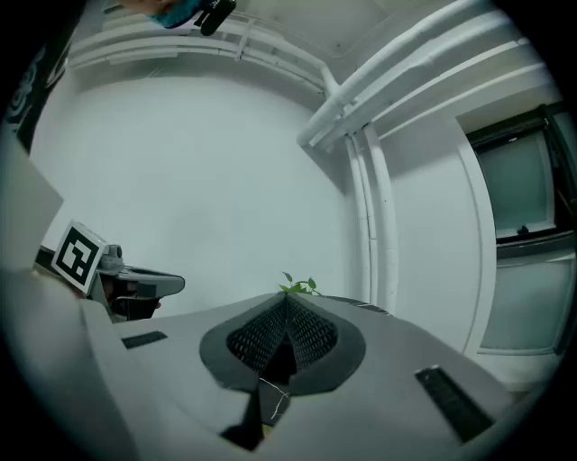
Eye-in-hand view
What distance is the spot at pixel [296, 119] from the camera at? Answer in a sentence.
It's roughly 1.163m from the lens.
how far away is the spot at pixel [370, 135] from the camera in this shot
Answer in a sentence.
The depth is 0.828m.
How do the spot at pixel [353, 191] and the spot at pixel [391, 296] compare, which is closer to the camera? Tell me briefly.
The spot at pixel [391, 296], I think.
